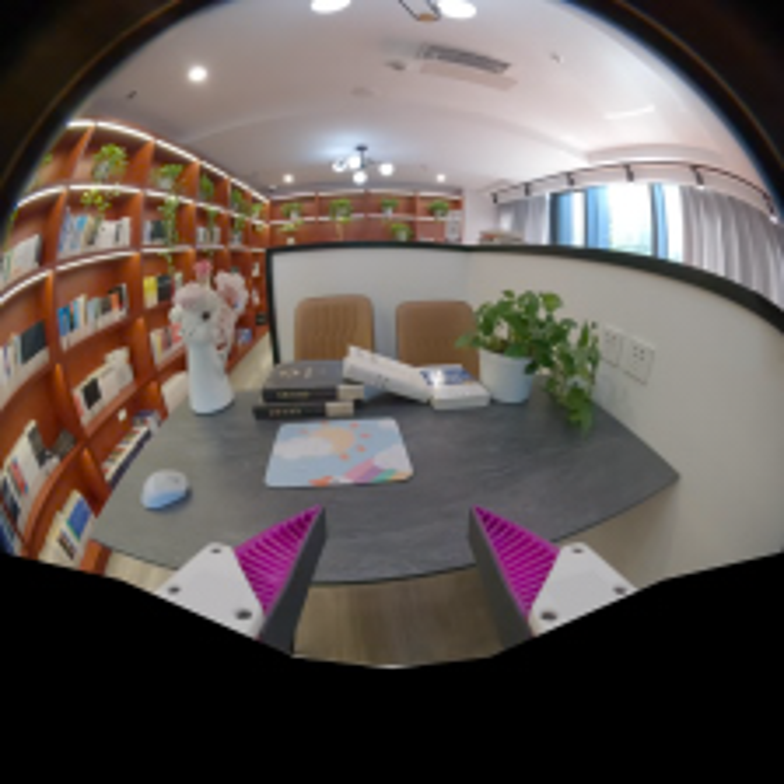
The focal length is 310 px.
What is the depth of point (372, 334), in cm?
156.6
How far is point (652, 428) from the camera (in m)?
0.53
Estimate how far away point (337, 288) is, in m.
1.60
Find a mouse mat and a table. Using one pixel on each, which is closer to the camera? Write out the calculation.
Mouse mat: at (341, 449), depth ~ 56.7 cm
Table: at (456, 509), depth ~ 43.2 cm
Depths: 43.2 < 56.7
Answer: table
